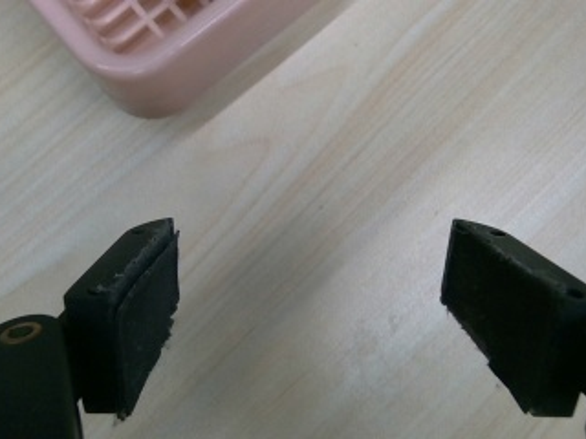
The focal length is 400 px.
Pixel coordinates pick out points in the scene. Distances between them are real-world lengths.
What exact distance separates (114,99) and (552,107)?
0.171 metres

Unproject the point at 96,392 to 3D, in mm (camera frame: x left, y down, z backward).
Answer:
(34, 30, -68)

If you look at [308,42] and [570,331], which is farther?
[308,42]

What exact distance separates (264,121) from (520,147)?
103 mm

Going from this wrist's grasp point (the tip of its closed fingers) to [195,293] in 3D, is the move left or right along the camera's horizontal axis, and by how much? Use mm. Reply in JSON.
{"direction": "left", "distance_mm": 42}

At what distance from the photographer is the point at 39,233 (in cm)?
14.3

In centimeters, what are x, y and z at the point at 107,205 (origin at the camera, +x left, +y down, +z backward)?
(7.0, -0.5, -14.6)

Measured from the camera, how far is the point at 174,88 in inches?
5.22

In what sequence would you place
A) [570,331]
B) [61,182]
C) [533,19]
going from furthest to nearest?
[533,19] > [61,182] > [570,331]

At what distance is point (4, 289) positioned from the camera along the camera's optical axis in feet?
0.463

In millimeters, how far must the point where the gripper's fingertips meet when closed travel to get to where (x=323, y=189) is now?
45

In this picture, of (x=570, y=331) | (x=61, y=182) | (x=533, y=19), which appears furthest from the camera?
(x=533, y=19)

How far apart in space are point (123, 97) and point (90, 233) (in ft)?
0.169

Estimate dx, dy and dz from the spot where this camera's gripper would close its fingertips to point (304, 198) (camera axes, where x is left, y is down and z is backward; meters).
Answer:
(0.000, -0.016, -0.040)

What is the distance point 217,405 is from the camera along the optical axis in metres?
0.146

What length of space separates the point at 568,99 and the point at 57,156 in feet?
0.669

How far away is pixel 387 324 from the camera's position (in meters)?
0.154

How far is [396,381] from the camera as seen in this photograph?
6.02 inches

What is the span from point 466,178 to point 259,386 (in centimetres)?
11.4

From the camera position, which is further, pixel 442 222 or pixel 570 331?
pixel 442 222

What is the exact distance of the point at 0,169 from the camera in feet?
0.470

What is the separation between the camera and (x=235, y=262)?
14.9 cm

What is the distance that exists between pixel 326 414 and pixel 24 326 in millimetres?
117

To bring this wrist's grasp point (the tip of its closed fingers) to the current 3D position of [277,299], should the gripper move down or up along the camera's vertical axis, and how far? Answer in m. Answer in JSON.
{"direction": "down", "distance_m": 0.023}

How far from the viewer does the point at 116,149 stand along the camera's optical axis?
5.81 inches

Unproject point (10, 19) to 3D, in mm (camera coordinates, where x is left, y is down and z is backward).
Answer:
(109, -77, -147)

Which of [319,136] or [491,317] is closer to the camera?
[491,317]
